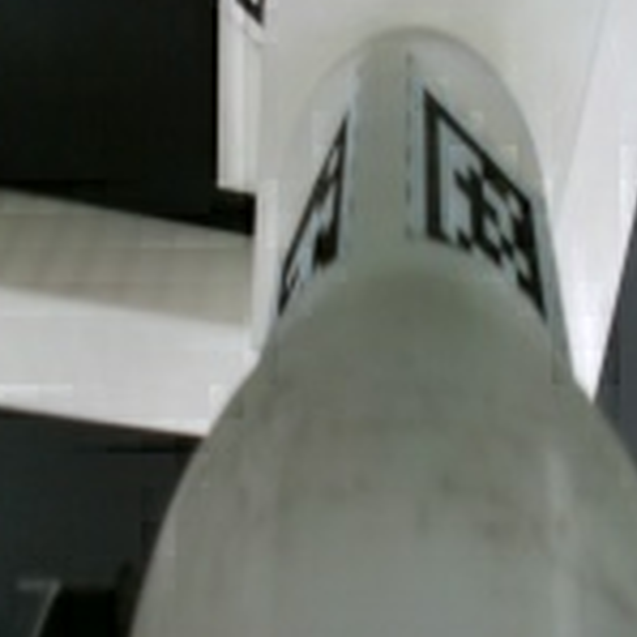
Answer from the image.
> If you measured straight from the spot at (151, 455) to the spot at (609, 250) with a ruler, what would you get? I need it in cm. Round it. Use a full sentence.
The real-world distance between the spot at (151, 455) and the spot at (609, 250) is approximately 14 centimetres.
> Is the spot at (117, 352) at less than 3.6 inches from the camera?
No.
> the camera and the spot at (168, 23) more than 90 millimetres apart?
Yes.
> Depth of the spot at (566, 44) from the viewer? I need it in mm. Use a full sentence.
In this image, the depth of the spot at (566, 44) is roughly 118 millimetres.
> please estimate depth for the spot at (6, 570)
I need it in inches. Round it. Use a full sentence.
The distance between the lens and the spot at (6, 570) is 9 inches.
